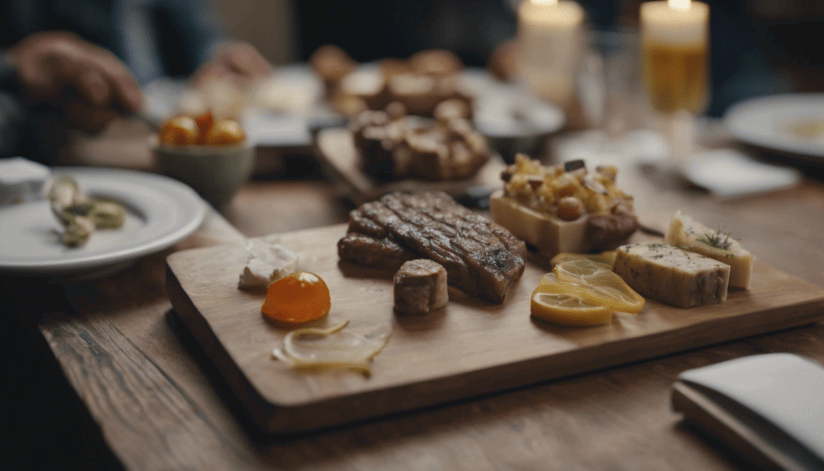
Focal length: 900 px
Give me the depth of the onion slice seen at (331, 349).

490 mm

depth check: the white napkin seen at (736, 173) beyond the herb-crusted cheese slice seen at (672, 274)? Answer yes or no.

Yes

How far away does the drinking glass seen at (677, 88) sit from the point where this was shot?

847 mm

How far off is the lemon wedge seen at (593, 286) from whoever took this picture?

550 mm

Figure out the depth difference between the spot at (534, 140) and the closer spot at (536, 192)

253 mm

